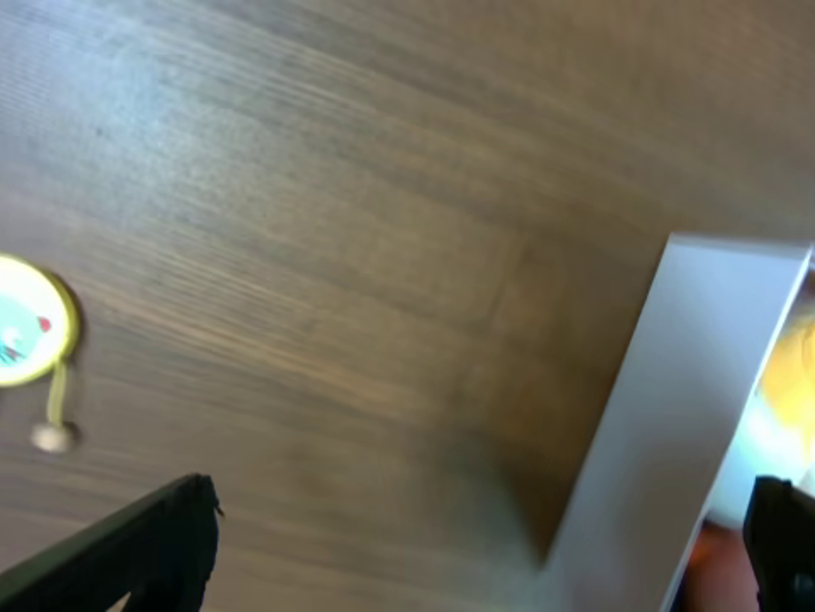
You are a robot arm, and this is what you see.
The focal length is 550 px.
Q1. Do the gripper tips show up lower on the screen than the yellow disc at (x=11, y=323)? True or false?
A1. True.

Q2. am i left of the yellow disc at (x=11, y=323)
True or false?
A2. False.

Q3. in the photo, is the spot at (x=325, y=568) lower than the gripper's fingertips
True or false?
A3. True.

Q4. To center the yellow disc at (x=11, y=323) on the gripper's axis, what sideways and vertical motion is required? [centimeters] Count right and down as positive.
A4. [-18.6, 2.8]

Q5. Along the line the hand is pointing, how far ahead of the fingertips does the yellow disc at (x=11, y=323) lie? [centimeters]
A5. 11.8

